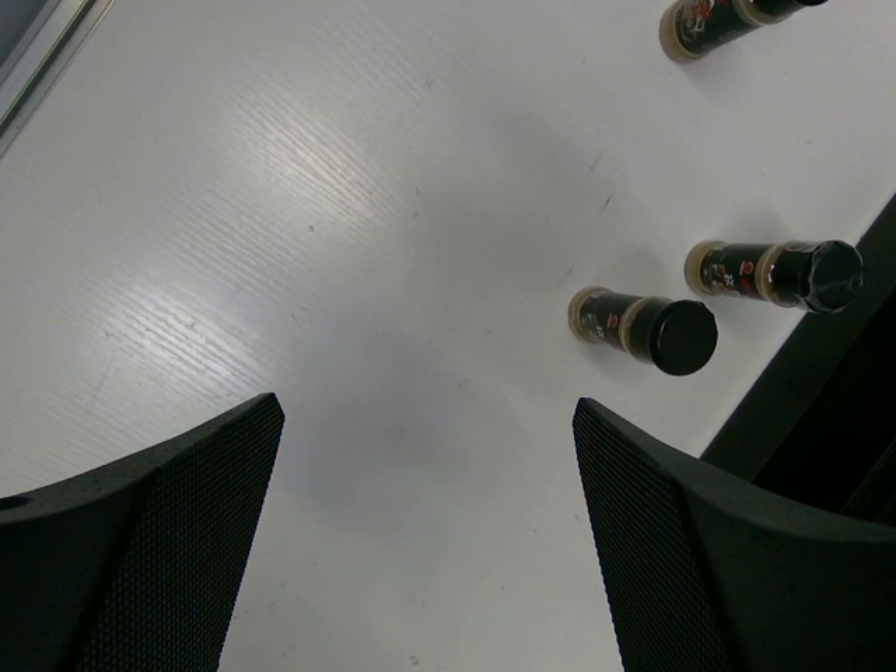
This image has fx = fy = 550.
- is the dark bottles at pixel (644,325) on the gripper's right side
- Yes.
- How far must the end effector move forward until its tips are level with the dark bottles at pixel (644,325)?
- 111 millimeters.
